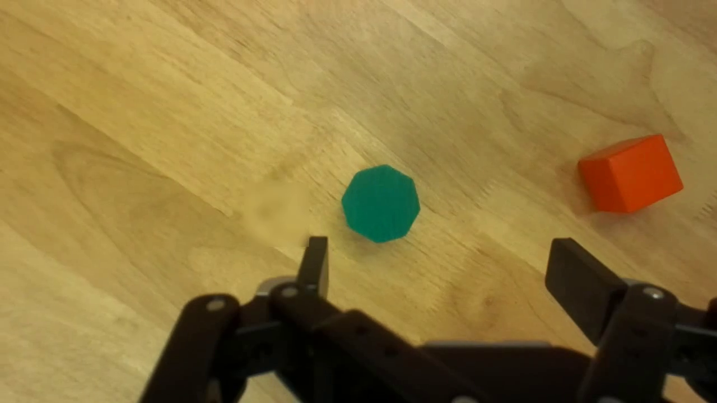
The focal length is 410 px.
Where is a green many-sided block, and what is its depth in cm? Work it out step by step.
Pixel: (379, 200)
Endpoints: (348, 185), (413, 221)
Span in the image = √((413 - 348)² + (221 - 185)²) = 74 px
True span ≈ 3.6 cm
Distance from the camera = focal length × true span / span in the image = 410 × 3.6 / 74 = 19.9 cm
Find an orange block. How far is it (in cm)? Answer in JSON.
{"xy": [631, 177], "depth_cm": 21.5}
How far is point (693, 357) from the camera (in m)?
0.113
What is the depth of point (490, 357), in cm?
9.2
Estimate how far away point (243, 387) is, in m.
0.111
